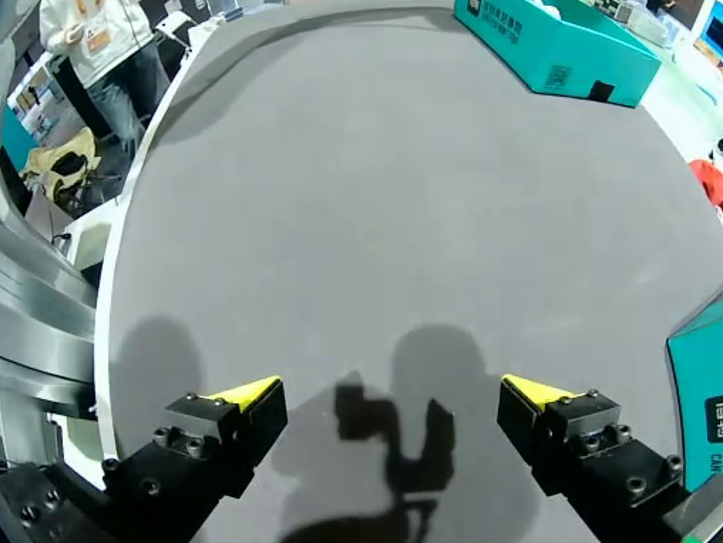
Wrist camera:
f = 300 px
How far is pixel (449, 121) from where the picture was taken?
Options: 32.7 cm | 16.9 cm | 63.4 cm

32.7 cm

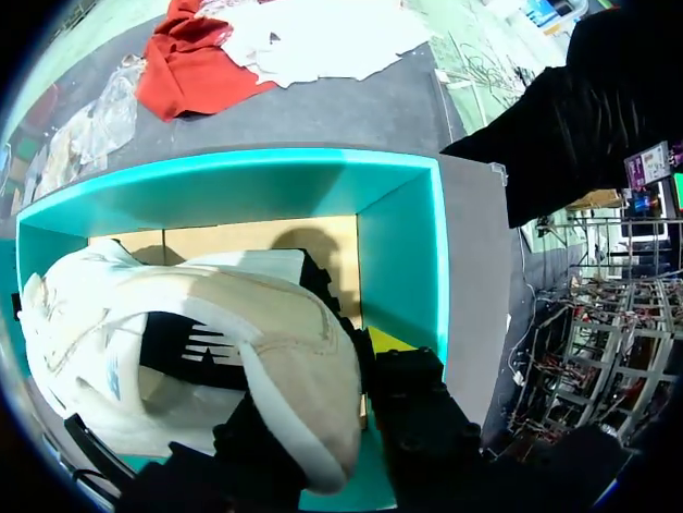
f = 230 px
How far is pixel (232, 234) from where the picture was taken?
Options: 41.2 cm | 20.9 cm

20.9 cm

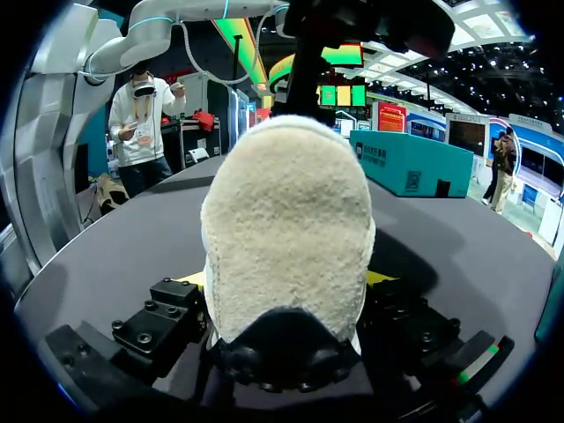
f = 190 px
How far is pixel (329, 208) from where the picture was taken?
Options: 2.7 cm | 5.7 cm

5.7 cm

